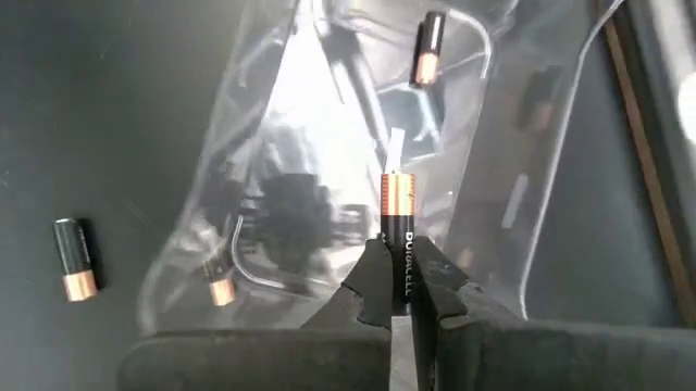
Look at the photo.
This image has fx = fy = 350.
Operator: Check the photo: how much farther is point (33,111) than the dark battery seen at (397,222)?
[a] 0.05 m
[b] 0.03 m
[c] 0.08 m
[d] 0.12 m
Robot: [d] 0.12 m
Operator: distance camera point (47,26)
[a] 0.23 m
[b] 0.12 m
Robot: [a] 0.23 m
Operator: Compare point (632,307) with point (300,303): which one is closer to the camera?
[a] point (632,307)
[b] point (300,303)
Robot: [b] point (300,303)
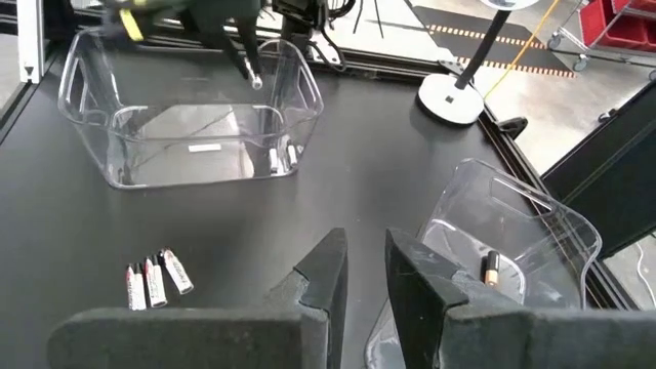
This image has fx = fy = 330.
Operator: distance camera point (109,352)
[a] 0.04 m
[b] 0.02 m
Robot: [a] 0.04 m
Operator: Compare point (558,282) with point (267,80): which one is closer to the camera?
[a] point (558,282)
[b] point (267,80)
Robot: [a] point (558,282)
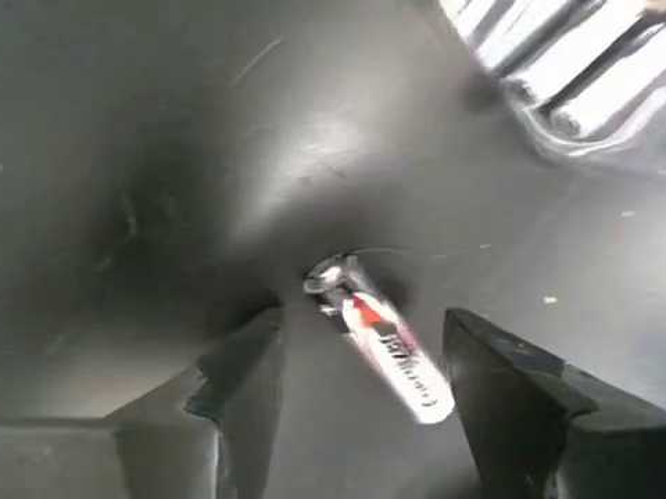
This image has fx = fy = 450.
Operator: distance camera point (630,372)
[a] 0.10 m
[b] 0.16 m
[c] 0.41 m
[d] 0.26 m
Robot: [b] 0.16 m
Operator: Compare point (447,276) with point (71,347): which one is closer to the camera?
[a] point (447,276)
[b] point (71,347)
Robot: [b] point (71,347)
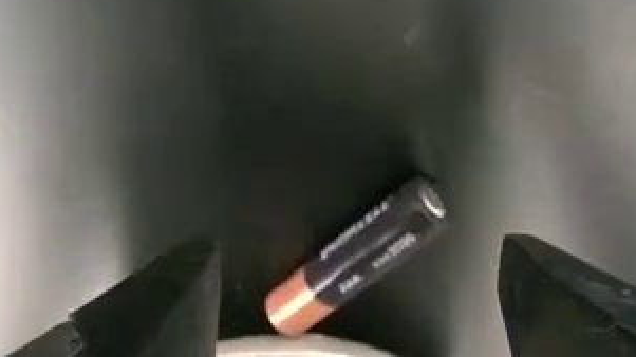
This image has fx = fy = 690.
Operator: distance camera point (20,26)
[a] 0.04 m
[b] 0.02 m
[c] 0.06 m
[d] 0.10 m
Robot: [d] 0.10 m
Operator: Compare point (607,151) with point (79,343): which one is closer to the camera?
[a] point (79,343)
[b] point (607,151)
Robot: [a] point (79,343)
